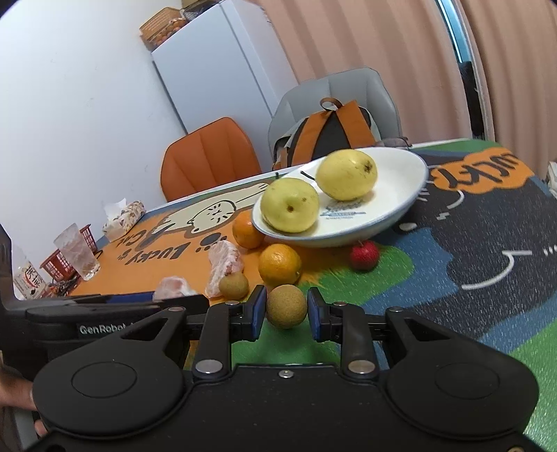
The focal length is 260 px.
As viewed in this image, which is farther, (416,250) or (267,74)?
(267,74)

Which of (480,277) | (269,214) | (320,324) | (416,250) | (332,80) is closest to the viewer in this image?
(320,324)

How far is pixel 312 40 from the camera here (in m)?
1.180

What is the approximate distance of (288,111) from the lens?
862 mm

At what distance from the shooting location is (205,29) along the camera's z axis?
0.882 meters

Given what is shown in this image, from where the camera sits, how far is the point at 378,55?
43.59 inches

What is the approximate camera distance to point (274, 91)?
3.348 feet

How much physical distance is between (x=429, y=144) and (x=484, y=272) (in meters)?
0.313

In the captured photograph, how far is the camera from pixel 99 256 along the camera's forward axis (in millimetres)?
597

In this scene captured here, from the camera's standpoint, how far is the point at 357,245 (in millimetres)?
211

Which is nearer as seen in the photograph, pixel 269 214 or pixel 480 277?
pixel 480 277

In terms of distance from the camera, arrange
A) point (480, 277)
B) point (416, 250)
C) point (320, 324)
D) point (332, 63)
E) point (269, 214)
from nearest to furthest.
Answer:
point (320, 324) < point (480, 277) < point (416, 250) < point (269, 214) < point (332, 63)

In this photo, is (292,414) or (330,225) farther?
(330,225)

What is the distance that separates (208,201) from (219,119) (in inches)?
28.43

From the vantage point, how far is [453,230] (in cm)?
20.4

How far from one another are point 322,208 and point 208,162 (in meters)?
0.978

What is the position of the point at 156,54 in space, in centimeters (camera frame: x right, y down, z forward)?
(-67.6, -91.5, 99.9)

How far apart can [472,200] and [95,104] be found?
1280 millimetres

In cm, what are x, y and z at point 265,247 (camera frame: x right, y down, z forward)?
(-2.4, 2.1, 30.6)

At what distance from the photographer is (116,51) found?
2.759ft

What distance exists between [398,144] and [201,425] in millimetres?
445

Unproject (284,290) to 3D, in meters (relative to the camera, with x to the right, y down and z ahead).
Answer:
(-0.001, 0.033, 0.135)

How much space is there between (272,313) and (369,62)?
1471mm
